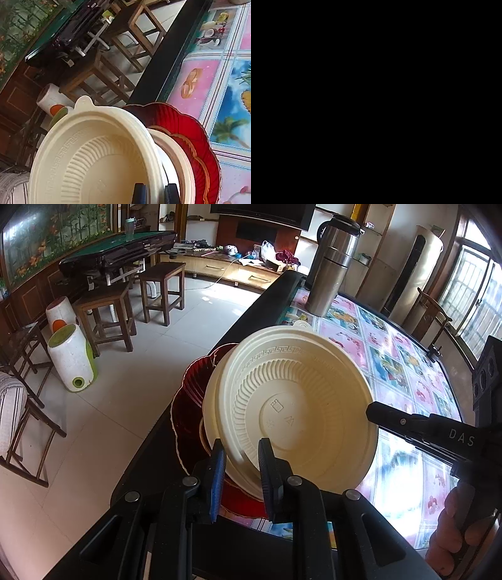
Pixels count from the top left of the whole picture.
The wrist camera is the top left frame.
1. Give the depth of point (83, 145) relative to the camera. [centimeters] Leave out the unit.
19.9
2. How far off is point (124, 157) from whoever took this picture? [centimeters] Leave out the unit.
17.9
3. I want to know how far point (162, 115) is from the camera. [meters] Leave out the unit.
0.223
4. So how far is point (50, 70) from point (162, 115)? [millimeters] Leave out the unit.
2281
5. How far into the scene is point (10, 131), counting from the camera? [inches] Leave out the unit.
94.0
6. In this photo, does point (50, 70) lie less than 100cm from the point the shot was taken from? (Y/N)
N
